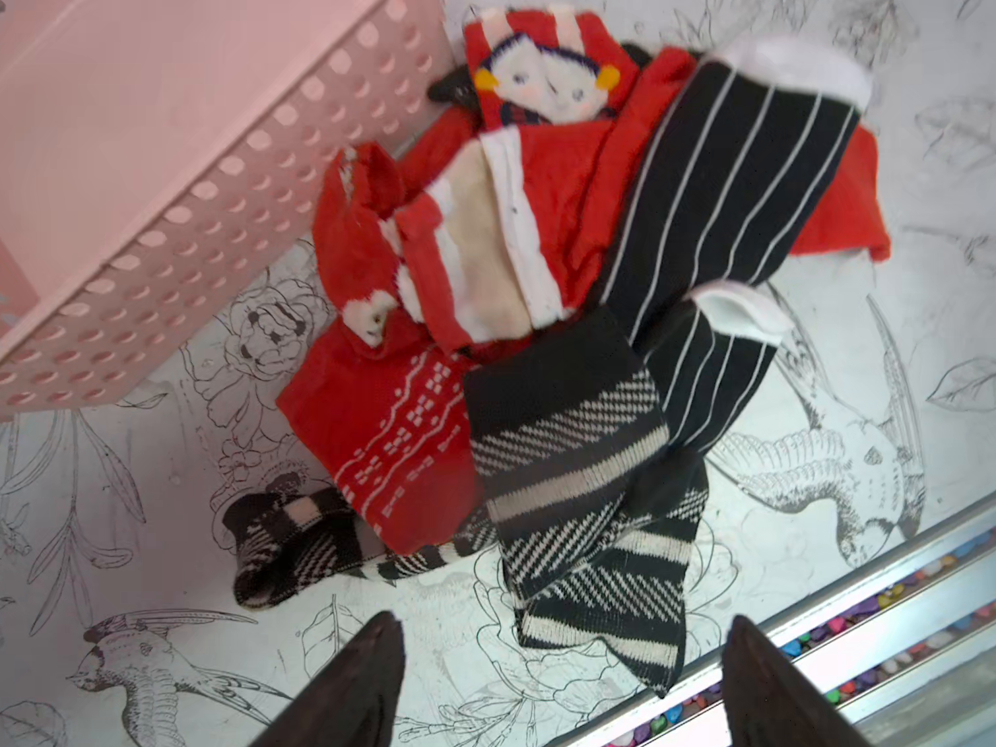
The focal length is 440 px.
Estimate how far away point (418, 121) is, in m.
0.234
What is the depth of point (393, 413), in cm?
21.2
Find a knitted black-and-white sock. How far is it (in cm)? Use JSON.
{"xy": [750, 141], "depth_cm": 17.1}
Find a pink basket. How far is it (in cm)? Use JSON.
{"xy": [151, 127], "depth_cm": 25.4}
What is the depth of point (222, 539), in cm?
25.5
